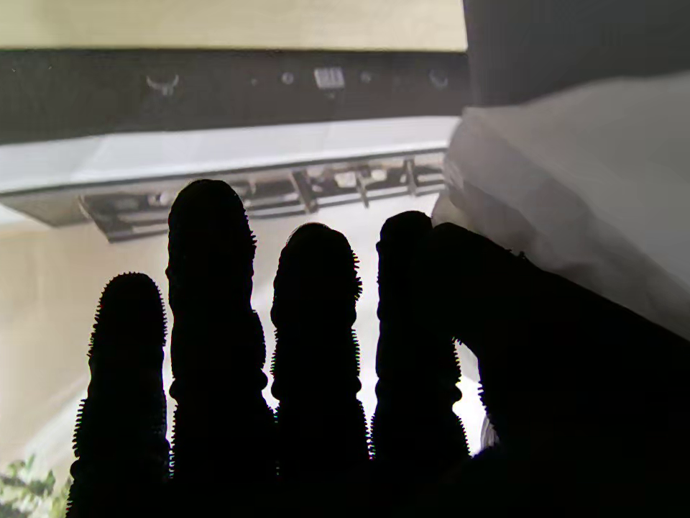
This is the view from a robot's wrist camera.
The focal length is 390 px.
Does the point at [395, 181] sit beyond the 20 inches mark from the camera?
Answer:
no
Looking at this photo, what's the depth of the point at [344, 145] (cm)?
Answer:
about 35 centimeters
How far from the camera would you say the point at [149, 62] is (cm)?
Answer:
about 30 centimeters
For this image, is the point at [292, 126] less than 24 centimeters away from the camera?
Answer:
no
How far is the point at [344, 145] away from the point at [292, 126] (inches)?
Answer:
about 2 inches
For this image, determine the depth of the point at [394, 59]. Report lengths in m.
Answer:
about 0.39 meters
